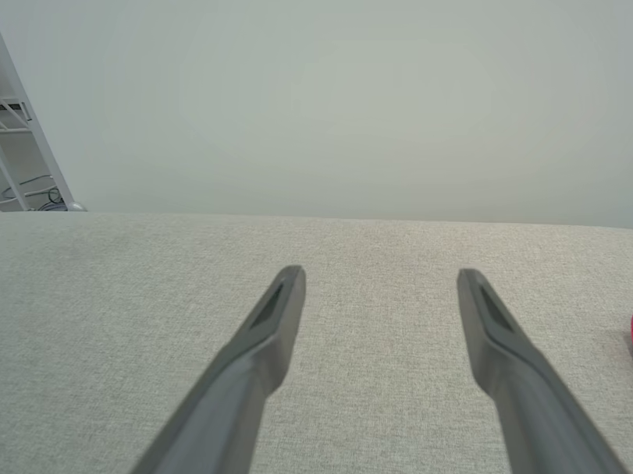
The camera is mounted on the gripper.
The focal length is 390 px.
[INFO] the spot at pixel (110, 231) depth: 0.497 meters.
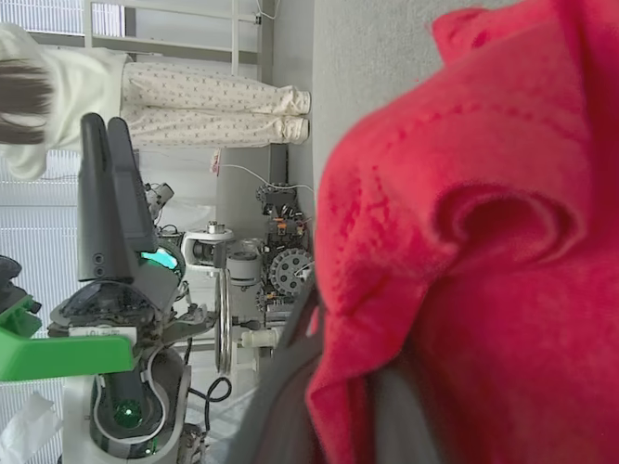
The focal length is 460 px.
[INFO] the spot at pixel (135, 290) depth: 0.255 meters.
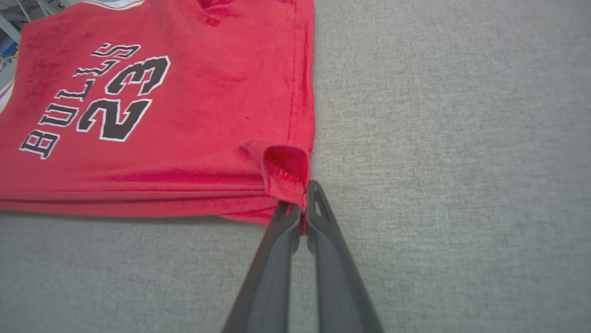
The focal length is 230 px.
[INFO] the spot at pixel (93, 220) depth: 0.162 meters.
